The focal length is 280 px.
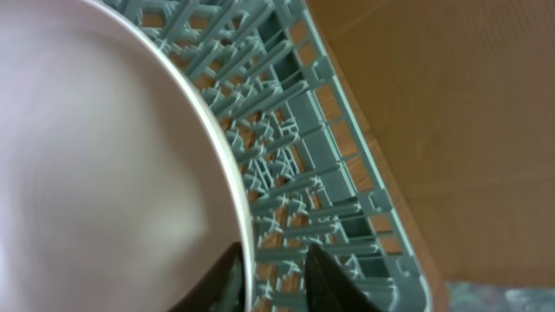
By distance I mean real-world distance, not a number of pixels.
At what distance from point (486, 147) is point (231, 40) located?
456 mm

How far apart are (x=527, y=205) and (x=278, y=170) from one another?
0.443m

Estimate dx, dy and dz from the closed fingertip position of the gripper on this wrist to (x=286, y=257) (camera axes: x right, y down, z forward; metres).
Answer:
(0.011, 0.064, 0.175)

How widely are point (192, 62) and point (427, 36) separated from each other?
0.408 m

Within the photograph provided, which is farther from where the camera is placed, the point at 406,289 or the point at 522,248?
the point at 522,248

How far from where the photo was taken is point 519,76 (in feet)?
1.379

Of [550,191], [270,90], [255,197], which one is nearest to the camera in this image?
[270,90]

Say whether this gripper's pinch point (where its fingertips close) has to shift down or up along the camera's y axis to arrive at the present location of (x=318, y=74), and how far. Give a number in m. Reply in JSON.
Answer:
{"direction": "up", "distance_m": 0.138}

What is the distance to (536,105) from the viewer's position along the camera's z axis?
0.420 m

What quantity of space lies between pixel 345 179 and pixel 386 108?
0.258 meters

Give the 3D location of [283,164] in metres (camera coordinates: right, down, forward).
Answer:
(0.010, 0.012, 0.348)

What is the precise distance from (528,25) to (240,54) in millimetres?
413

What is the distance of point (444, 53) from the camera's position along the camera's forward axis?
0.468 metres

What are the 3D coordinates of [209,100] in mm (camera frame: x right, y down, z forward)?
(-74, -62, 320)

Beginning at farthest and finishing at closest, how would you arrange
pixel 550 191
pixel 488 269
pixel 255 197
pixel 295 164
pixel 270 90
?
pixel 488 269, pixel 550 191, pixel 295 164, pixel 255 197, pixel 270 90

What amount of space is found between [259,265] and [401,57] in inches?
17.24

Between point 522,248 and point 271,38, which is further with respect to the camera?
point 522,248

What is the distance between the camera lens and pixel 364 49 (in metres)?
0.546

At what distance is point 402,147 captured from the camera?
56.6 centimetres

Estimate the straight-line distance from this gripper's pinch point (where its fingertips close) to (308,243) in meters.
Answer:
0.268

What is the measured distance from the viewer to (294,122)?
0.402m

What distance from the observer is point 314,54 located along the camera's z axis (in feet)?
1.194

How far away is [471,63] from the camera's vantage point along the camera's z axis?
1.479 ft

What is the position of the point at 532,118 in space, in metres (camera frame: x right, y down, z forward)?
(0.396, -0.056, 0.428)

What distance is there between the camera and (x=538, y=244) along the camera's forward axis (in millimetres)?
481

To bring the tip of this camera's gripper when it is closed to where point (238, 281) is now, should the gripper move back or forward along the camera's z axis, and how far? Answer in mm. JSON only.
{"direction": "back", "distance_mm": 18}

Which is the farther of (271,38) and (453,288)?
(453,288)
